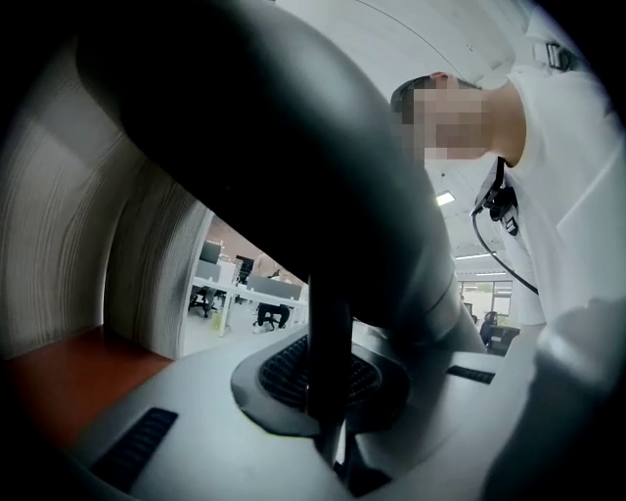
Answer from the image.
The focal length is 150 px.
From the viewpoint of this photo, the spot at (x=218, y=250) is 2.04 m away.
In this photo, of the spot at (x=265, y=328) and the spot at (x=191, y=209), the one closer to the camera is the spot at (x=191, y=209).
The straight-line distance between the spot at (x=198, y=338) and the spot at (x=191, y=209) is 2.37 m.
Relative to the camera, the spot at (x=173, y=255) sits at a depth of 0.13 m.
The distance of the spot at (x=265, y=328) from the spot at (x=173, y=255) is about 2.97 m.
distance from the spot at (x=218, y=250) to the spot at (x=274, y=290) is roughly 1.04 m
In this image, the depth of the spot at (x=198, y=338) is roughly 1.57 m.
